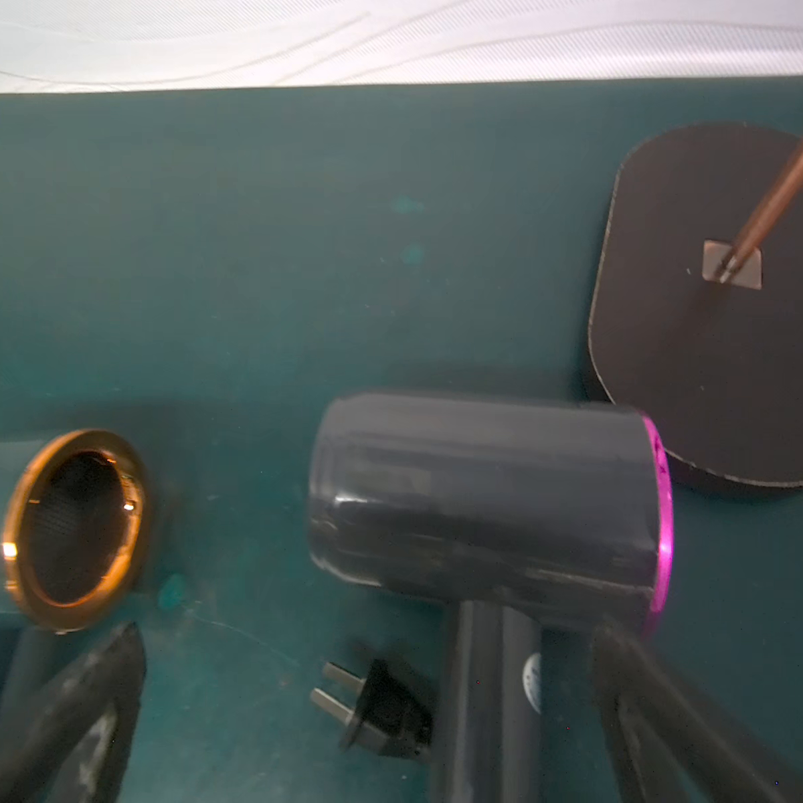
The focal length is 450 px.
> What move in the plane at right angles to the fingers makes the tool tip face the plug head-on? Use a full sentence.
Aligning the claw with the plug in the gripper frame takes 0.9cm to the right and 9.3cm down.
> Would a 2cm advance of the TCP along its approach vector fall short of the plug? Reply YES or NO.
YES
